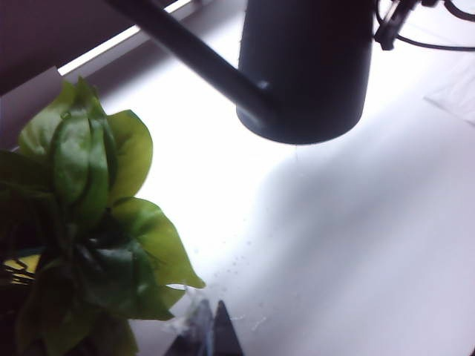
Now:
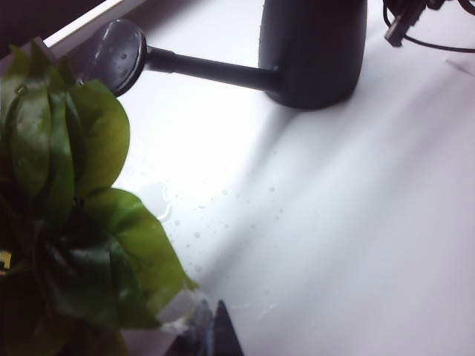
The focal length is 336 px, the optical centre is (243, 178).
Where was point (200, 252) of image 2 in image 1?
[199, 267]
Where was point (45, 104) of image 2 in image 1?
[86, 128]
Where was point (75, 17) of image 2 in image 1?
[88, 48]
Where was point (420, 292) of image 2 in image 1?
[401, 307]
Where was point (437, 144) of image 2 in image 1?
[417, 172]
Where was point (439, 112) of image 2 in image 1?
[418, 144]
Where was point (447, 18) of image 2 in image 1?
[426, 60]
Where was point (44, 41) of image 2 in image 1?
[59, 69]
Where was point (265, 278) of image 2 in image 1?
[259, 292]
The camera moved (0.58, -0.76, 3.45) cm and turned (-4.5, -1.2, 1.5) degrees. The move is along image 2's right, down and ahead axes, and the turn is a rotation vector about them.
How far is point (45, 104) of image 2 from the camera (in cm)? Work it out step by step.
Match in image 1: (86, 128)
Lens distortion: small
Without the rotation = (86, 128) rotated by (4.5, 1.2, -1.5) degrees = (91, 105)
Disparity in x = 91 - 45 = 46 px
Pixels from centre = 91 - 243 = -152 px
Depth = (focal length × move right - pixels from centre × move ahead) / disparity = (336 × 0.58 - (-152) × 3.45) / 46 = (194.88 - (-524.4)) / 46 = 719.28 / 46 = 15.6 cm
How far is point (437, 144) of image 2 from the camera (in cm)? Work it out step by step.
Match in image 1: (417, 172)
Lens distortion: small
Without the rotation = (417, 172) rotated by (4.5, 1.2, -1.5) degrees = (426, 141)
Disparity in x = 426 - 437 = -11 px
Pixels from centre = 426 - 243 = 183 px
Depth = (focal length × move right - pixels from centre × move ahead) / disparity = (336 × 0.58 - 183 × 3.45) / (-11) = (194.88 - 631.35) / (-11) = -436.47 / (-11) = 39.7 cm
